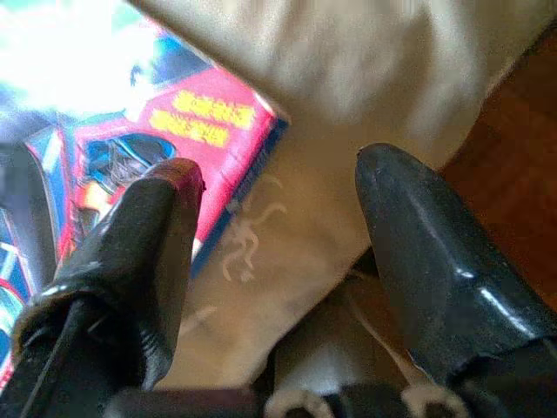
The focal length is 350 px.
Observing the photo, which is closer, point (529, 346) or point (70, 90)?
point (529, 346)

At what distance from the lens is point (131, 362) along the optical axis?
6.1cm

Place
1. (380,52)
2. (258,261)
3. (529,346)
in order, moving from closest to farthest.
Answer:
(529,346)
(380,52)
(258,261)

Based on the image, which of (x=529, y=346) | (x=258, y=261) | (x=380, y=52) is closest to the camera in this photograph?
(x=529, y=346)

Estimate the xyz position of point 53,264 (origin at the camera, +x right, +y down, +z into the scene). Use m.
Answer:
(-0.094, 0.024, 0.147)

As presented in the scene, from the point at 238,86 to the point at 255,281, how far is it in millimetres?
83

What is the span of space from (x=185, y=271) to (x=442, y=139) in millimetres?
122

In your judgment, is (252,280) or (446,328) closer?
(446,328)

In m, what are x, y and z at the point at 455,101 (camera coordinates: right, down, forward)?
(0.074, -0.043, 0.139)

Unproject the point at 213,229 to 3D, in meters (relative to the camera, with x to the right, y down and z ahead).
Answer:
(-0.024, 0.009, 0.139)

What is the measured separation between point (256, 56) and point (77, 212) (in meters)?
0.096

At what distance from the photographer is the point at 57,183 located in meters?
0.143

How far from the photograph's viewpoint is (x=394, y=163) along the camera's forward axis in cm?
7.8

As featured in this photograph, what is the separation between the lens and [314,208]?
0.481ft

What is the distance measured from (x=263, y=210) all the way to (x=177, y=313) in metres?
0.076

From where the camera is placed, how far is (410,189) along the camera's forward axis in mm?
68

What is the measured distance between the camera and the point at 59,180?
0.143 m

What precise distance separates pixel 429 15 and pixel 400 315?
0.108m

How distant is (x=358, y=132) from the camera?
136 millimetres

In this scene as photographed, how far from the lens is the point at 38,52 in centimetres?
13.8

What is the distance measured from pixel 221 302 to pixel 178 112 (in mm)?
83

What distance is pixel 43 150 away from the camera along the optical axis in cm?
14.3

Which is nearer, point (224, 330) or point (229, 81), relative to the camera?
point (229, 81)
